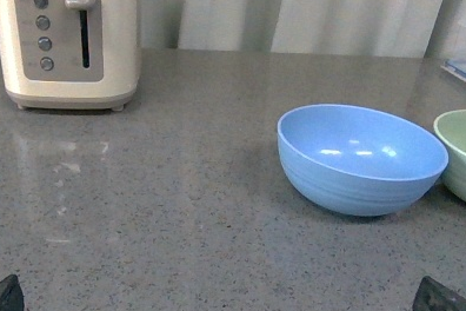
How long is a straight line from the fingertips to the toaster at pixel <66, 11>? 427 mm.
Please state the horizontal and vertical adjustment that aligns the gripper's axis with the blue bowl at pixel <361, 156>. Right by 172 mm, down by 120 mm.
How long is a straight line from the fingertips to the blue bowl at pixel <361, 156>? 385 mm.
